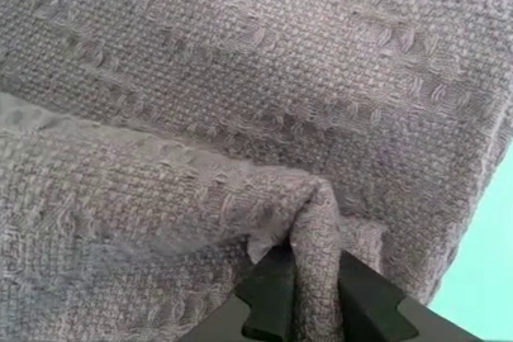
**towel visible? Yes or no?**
Yes.

